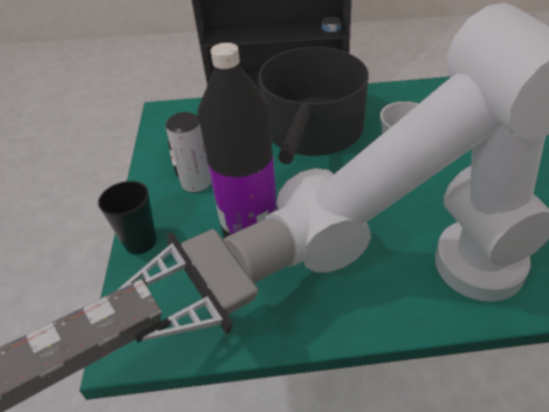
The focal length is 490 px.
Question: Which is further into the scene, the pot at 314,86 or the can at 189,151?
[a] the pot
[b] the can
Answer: a

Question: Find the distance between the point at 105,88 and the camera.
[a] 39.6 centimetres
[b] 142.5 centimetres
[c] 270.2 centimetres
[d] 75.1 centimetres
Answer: c

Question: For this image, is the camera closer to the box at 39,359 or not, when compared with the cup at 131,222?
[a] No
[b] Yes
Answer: b

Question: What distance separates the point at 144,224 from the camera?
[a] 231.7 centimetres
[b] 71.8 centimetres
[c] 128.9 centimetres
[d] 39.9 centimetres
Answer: b

